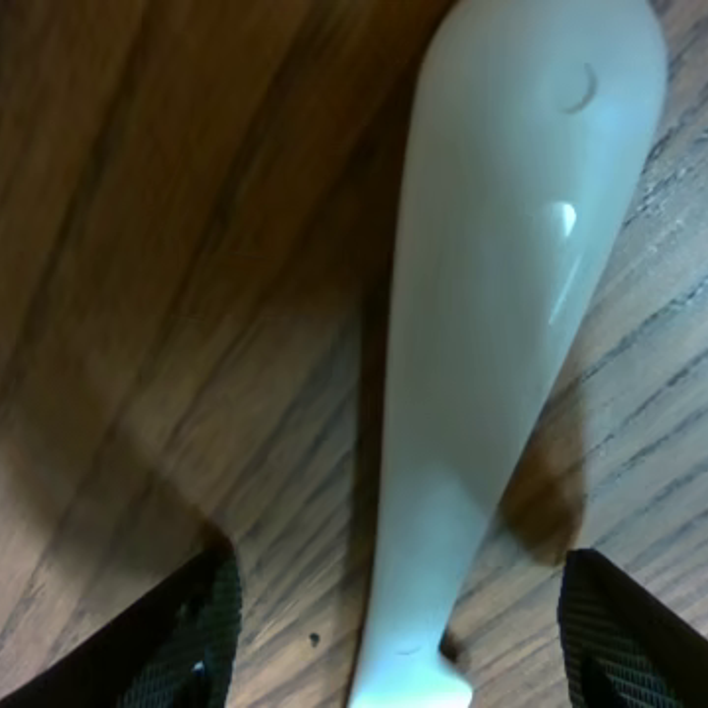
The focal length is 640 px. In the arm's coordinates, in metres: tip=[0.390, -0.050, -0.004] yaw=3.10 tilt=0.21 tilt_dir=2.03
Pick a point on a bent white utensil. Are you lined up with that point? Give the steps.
Bent white utensil: at (539, 95)
Going straight down, the gripper lands at: (385, 578)
Gap right in the image ~ 0.013 m
Gap up in the image ~ 0.070 m
Image right, in the arm's axes = (cos(yaw), sin(yaw)) = (cos(3.10), sin(3.10)) = (-0.999, 0.042)
Image up, in the arm's axes = (-sin(yaw), cos(yaw)) = (-0.042, -0.999)
Move = gap right * image right + gap up * image up = 0.013 * (-0.999, 0.042) + 0.070 * (-0.042, -0.999) = (-0.016, -0.069) m
New position = tip + move = (0.390, -0.050) + (-0.016, -0.069) = (0.374, -0.119) m
Distance to move = sqrt((-0.016)**2 + (-0.069)**2) = 0.071 m
Lined up (within 0.02 m)? 0.071 >= 0.02, so no
